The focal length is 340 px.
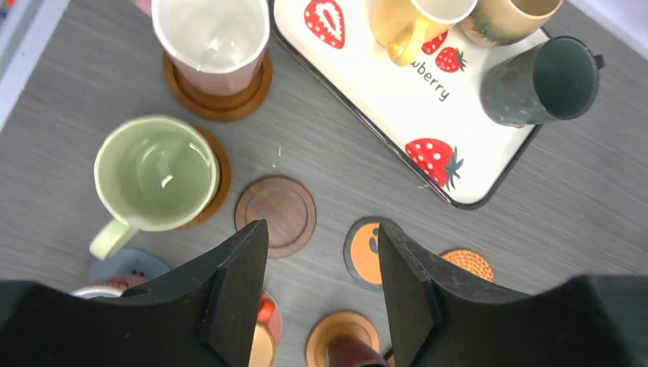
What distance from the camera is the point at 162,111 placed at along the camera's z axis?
352 millimetres

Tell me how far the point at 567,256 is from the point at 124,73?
1.994 ft

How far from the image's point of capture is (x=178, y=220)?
27.0cm

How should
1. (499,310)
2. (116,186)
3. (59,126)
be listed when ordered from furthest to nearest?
(59,126)
(116,186)
(499,310)

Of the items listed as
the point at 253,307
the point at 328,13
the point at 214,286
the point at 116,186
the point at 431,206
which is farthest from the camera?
the point at 431,206

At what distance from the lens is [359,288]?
0.406m

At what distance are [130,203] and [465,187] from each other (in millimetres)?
374

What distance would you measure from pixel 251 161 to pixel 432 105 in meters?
0.231

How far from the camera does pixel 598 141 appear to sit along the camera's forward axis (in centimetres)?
49.1

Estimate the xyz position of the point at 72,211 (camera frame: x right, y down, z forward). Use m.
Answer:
(-0.247, 0.027, 0.334)

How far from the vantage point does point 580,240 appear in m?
0.487

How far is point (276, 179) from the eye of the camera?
37.5cm

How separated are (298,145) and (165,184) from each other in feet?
0.473

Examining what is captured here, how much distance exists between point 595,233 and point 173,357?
611mm

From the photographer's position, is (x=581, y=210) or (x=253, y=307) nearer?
(x=253, y=307)

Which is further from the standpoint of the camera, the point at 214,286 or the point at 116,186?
the point at 116,186

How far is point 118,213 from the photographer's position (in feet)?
0.846

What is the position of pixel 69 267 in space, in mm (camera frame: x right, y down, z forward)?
(-249, 83, 334)

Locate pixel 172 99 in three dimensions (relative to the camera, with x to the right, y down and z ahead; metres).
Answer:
(-0.156, -0.087, 0.354)

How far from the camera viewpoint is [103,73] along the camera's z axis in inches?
13.33

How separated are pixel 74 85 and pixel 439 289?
39.2 cm

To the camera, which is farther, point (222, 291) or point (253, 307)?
point (253, 307)

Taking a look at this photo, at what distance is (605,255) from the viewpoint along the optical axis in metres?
0.499
